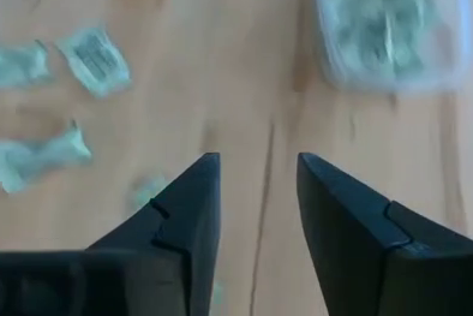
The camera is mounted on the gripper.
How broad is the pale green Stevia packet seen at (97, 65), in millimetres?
roughly 32 millimetres
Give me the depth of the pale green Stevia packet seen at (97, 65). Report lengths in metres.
Close to 0.259 metres.
